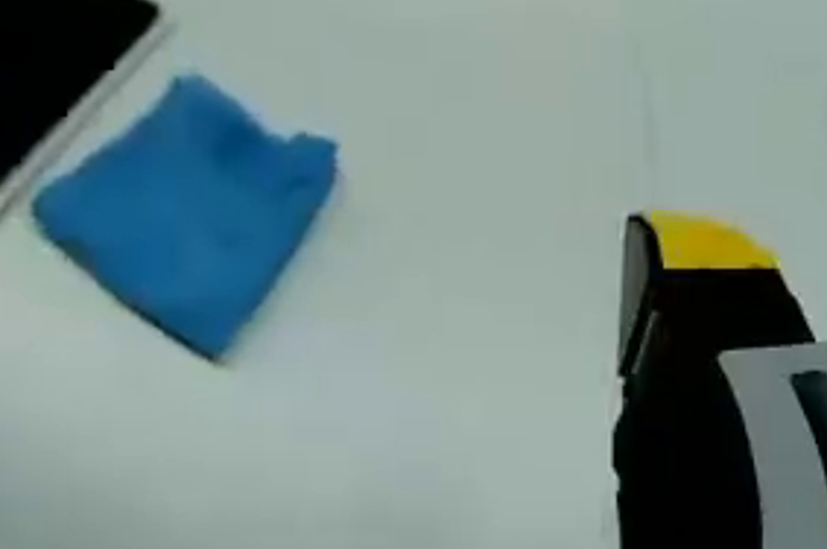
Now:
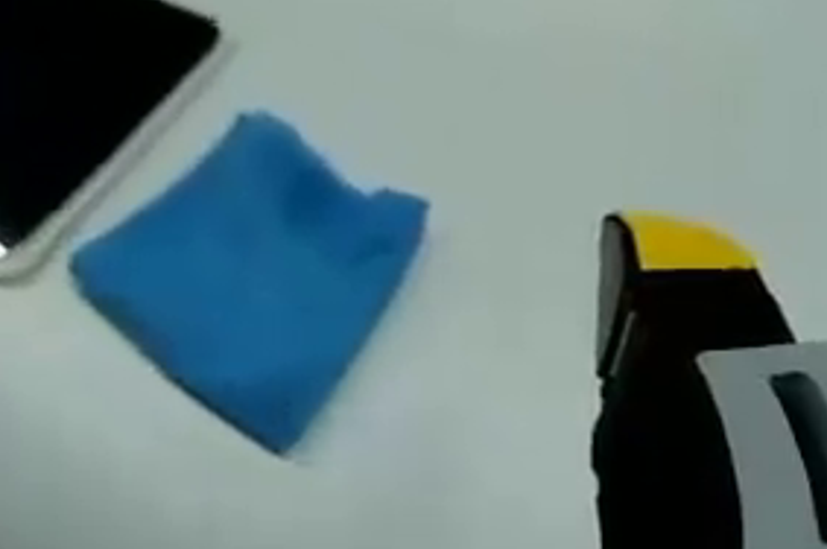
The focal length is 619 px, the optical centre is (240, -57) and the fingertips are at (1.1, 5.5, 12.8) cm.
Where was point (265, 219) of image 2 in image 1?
[199, 165]
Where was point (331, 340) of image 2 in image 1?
[256, 262]
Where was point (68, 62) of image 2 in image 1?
[26, 43]
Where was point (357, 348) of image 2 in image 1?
[280, 268]
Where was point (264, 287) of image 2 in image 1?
[198, 221]
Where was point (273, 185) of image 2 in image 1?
[205, 136]
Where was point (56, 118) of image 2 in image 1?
[16, 90]
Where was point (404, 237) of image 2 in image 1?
[319, 174]
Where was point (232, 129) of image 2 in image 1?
[168, 91]
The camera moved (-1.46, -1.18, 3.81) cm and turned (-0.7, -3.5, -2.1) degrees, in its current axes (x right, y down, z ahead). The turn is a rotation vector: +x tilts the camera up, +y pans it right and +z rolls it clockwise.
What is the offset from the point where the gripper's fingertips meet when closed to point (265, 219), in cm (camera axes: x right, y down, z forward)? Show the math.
Same point in image 1: (199, 165)
Lens distortion: too large to triangulate
Depth by eye: about 20.5 cm
Right of the camera: about 0.9 cm
Down from the camera: about 9.8 cm
Offset = (right, down, depth) - fingertips = (0.9, 9.8, 20.5) - (1.1, 5.5, 12.8) = (-0.2, 4.3, 7.7) cm
Would closing now pinch that exact spot? no
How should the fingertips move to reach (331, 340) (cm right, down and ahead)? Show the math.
Same point in image 1: (256, 262)
Lens distortion: too large to triangulate
Depth by eye: about 16.2 cm
Right of the camera: about 2.8 cm
Down from the camera: about 12.3 cm
Offset = (right, down, depth) - fingertips = (2.8, 12.3, 16.2) - (1.1, 5.5, 12.8) = (1.7, 6.8, 3.4) cm
Would closing now pinch that exact spot? no
